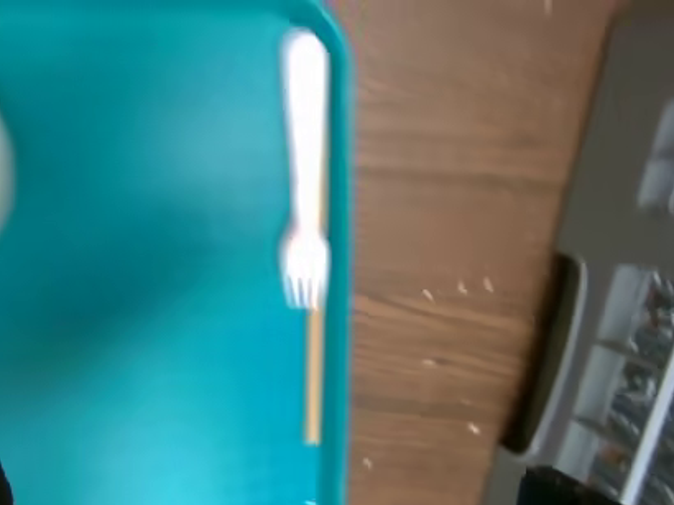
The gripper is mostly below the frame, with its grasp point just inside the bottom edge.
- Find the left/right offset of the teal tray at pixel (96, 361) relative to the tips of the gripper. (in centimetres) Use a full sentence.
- To line the gripper up with the teal tray at pixel (96, 361), it needs to move 10.2 cm to the left.
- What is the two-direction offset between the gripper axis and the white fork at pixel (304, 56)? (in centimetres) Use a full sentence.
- Aligning the claw with the white fork at pixel (304, 56) in the end effector's frame takes 2.2 cm to the right and 6.2 cm up.
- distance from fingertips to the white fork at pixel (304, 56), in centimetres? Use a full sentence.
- The white fork at pixel (304, 56) is located 26.2 cm from the end effector's fingertips.
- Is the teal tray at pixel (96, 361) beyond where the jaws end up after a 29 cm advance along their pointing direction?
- no
